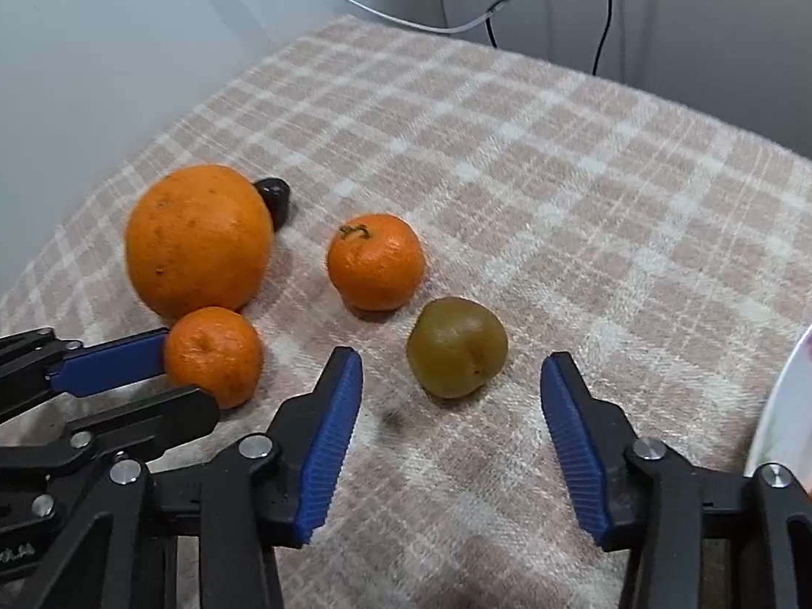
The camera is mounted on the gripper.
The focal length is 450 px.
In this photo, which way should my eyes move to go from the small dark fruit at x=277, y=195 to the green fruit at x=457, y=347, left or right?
Right
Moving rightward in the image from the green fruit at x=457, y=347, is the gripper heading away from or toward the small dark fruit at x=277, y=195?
Away from
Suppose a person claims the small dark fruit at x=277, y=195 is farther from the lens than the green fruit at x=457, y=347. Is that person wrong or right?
Right
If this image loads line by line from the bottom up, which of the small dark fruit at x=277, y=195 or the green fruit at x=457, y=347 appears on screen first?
The green fruit
